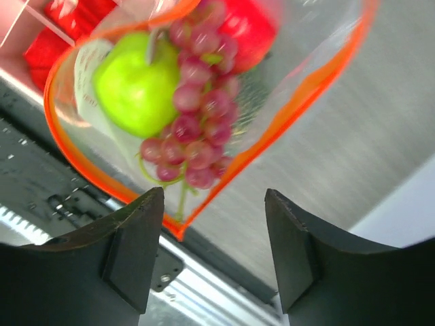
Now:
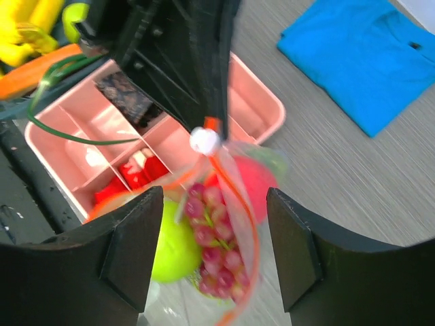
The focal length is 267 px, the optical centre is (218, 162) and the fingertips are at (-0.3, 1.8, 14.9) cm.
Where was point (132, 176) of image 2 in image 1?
[68, 20]
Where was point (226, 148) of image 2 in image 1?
out of view
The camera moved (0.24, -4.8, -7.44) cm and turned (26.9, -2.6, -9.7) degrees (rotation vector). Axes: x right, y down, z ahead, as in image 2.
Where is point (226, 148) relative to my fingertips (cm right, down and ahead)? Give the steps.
Same point in image 1: out of view, so can't triangulate
Depth: about 17.6 cm
Right of the camera = (x - centre x) * depth / focal length = (226 - 218) * 17.6 / 267 = 0.5 cm
Down from the camera = (y - centre y) * depth / focal length = (148 - 162) * 17.6 / 267 = -0.9 cm
Offset = (right, down, depth) - fingertips = (0.5, -0.9, 17.6) - (-0.3, 1.8, 14.9) = (0.8, -2.7, 2.7) cm
Would the fingertips close on that exact spot? no
